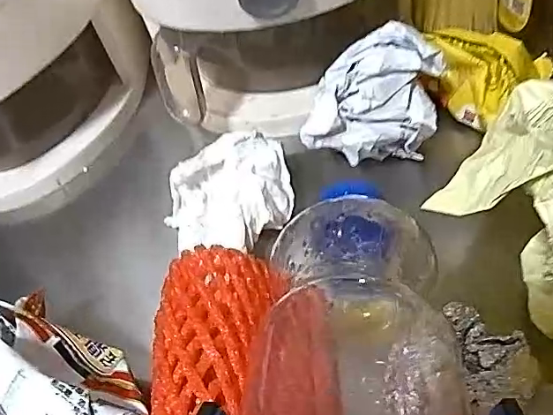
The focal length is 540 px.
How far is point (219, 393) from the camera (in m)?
0.15
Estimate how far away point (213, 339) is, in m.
0.16
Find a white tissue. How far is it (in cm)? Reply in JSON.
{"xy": [372, 110], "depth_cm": 21.6}
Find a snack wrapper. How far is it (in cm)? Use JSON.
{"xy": [69, 401], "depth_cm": 15.6}
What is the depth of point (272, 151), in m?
0.23
